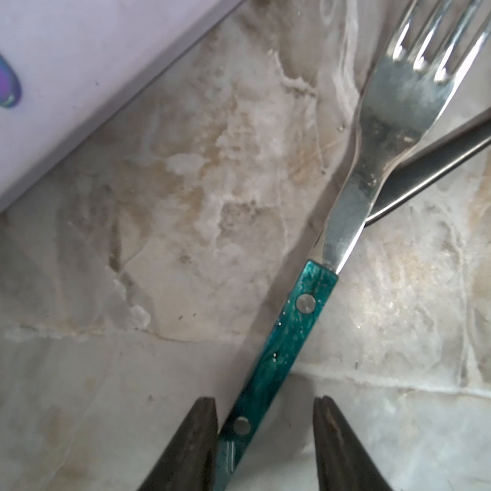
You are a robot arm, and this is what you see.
* **the teal-handled fork at <309, 298> L/R:** right
